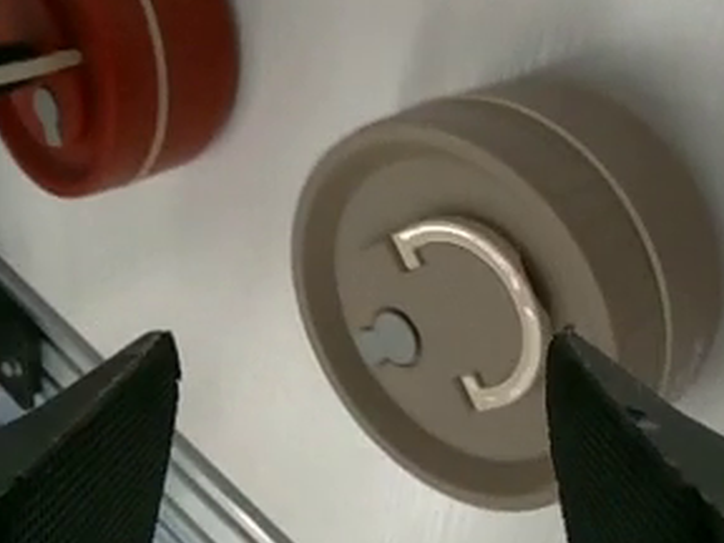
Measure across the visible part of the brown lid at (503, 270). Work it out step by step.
Physical span ≈ 12.3 cm
Edge pixels: (348, 405), (656, 139)
Span in pixels = √((656 − 348)² + (405 − 139)²) = 407 px
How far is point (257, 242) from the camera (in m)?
0.428
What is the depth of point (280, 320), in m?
0.433
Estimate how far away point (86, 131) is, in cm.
39.1
